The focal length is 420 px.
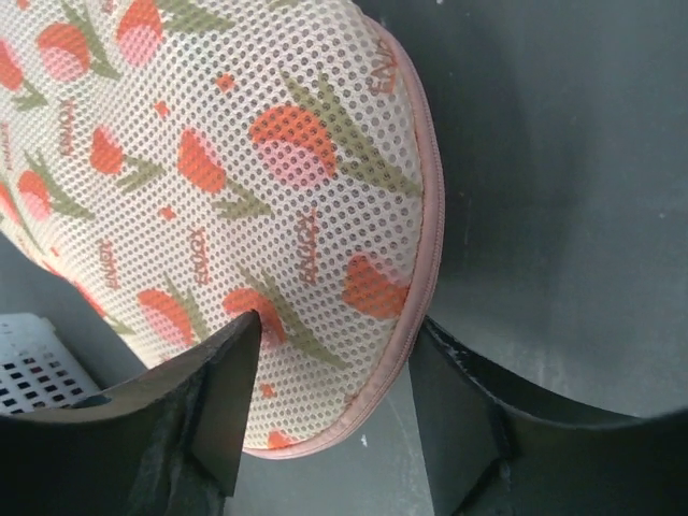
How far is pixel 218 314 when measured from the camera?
155mm

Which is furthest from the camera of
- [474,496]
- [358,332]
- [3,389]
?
[3,389]

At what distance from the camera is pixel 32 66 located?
6.79 inches

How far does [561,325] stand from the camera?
5.44 inches

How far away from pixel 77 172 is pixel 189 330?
7.9 centimetres

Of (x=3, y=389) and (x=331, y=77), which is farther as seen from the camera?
(x=3, y=389)

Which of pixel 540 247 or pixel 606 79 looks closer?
pixel 606 79

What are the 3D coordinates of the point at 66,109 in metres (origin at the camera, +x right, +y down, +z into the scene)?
(-0.112, -0.061, 0.168)

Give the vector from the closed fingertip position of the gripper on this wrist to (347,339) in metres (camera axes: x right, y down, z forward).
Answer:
(0.005, 0.003, -0.021)

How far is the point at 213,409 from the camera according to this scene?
0.308ft

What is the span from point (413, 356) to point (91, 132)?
0.484 ft

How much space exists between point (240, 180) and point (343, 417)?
0.274 ft

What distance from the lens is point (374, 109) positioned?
109 mm

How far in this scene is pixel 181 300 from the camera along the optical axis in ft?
0.536

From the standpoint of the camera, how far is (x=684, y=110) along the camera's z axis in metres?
0.107

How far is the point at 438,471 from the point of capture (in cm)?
10.4

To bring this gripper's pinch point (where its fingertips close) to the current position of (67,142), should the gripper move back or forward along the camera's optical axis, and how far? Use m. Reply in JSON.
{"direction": "forward", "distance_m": 0.020}

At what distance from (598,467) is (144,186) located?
159 mm

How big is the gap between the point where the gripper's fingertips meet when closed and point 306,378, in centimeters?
2.3

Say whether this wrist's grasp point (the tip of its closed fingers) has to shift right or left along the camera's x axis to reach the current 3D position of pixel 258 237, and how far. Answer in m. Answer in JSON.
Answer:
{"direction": "left", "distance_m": 0.024}

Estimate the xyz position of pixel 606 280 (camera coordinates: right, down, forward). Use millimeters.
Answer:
(80, 6, 127)

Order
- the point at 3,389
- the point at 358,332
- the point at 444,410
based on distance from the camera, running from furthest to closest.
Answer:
the point at 3,389
the point at 358,332
the point at 444,410

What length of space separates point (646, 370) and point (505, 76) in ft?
0.327

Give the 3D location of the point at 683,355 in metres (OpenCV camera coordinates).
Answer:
(0.099, 0.027, 0.122)

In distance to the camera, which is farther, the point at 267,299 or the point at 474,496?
the point at 267,299

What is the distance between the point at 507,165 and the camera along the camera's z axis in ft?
0.436

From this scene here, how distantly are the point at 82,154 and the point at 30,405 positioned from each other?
22.6 cm
